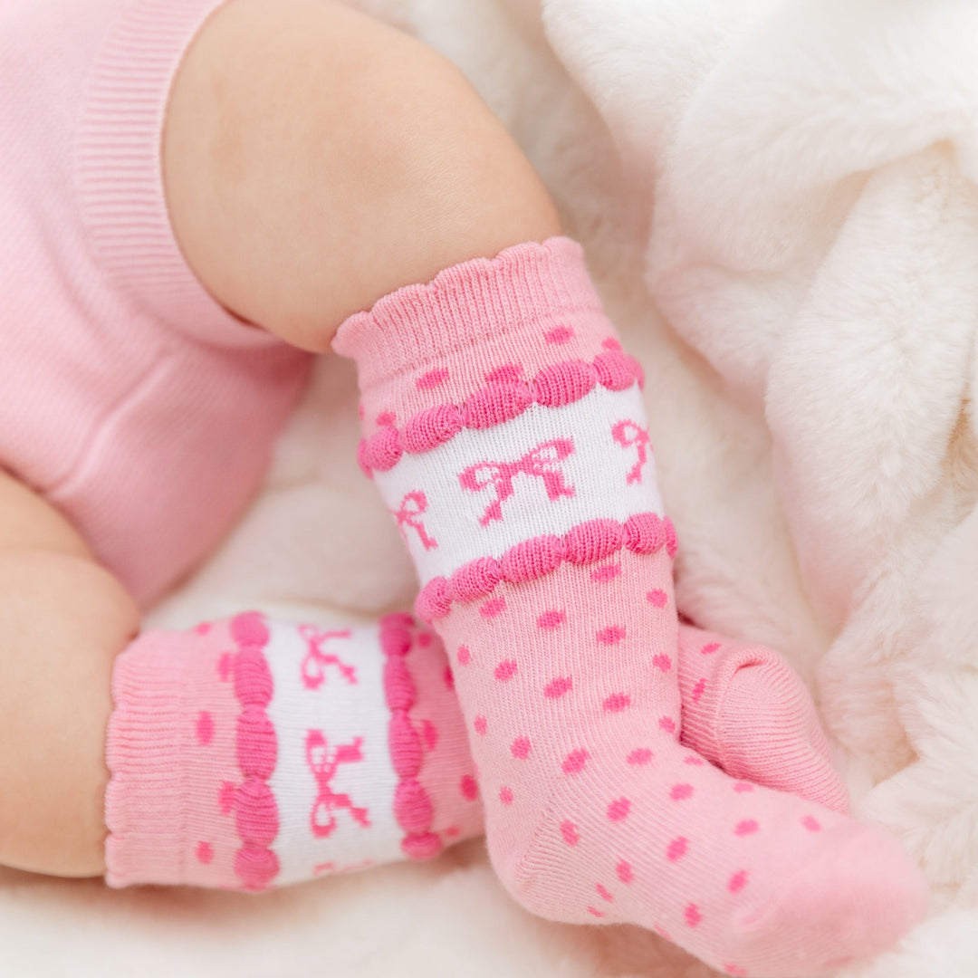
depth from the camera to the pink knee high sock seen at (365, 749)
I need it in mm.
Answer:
Approximately 391 mm.
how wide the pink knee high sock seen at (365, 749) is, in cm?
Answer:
Approximately 5.9 cm.
